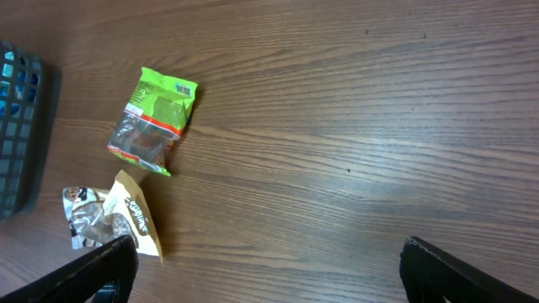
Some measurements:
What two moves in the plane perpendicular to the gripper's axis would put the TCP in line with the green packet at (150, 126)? left by 19.3 cm and down by 7.8 cm
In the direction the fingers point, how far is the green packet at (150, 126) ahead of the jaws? approximately 34.8 cm
